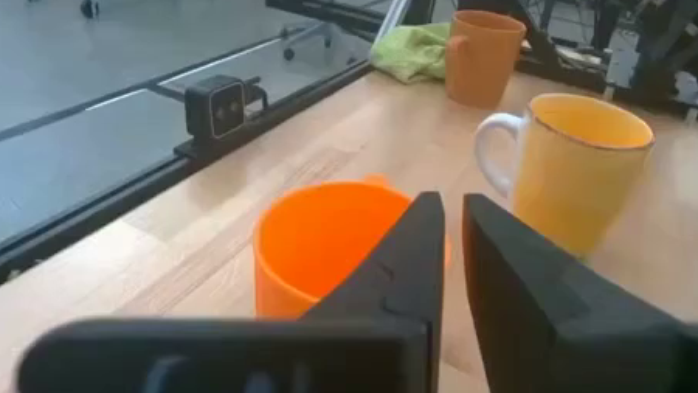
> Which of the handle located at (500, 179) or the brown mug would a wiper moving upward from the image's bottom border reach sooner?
The handle
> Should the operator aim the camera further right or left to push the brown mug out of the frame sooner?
Left
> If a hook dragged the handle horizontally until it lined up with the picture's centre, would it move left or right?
Left
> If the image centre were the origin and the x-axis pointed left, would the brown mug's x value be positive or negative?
Negative
